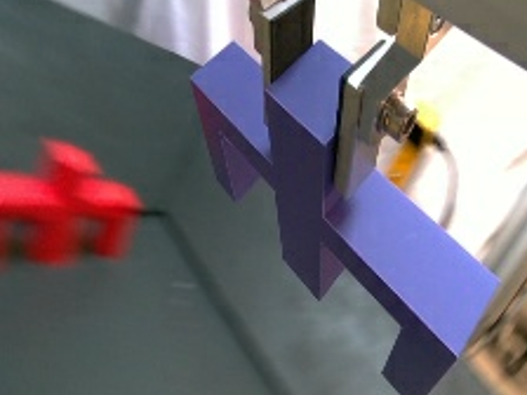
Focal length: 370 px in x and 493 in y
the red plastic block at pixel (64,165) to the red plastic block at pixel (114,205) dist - 0.070 meters
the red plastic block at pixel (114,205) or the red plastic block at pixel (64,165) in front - The red plastic block at pixel (64,165)
